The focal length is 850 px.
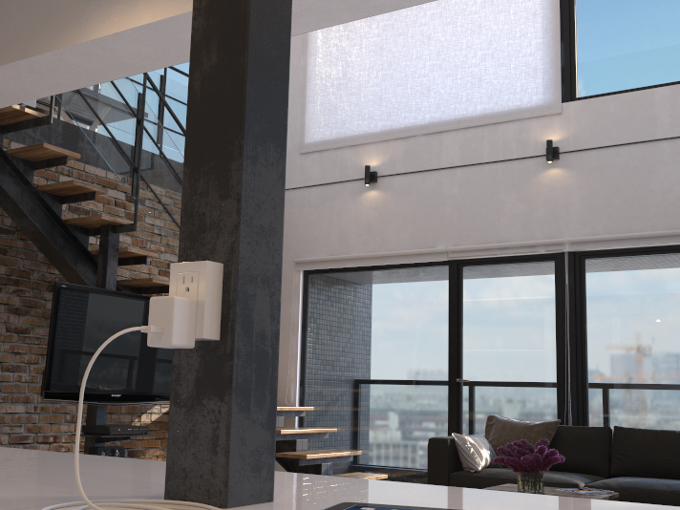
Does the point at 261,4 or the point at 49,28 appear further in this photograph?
the point at 49,28

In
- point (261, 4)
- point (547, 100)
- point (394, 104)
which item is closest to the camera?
point (261, 4)

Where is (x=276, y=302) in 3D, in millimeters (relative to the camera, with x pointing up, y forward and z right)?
(-62, 1115, -84)

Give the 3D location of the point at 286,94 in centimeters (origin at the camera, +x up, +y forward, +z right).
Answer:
(22, 117, -7)

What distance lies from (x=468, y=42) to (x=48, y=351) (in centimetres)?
454

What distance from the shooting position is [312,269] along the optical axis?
8.19m

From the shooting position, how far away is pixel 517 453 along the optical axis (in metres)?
4.40

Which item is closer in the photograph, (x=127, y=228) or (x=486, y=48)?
(x=127, y=228)

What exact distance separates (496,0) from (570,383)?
134 inches

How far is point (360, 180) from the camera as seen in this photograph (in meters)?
8.00

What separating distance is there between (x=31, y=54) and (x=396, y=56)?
4898 mm

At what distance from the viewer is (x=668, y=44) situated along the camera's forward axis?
22.2ft

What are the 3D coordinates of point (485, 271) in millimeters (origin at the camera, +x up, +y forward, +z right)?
(-143, 7288, 1248)

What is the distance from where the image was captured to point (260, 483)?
1.06 m

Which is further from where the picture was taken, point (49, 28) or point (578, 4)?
point (578, 4)

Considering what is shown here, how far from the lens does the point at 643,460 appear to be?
579 cm

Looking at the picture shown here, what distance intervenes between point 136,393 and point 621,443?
3.40 m

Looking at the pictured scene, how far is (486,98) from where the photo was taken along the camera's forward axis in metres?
7.43

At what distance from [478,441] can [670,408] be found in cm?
155

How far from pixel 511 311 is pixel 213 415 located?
248 inches

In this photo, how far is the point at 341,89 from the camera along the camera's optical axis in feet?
27.1

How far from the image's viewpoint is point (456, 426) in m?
7.18

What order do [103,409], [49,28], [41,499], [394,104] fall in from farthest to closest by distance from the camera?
[394,104] → [103,409] → [49,28] → [41,499]
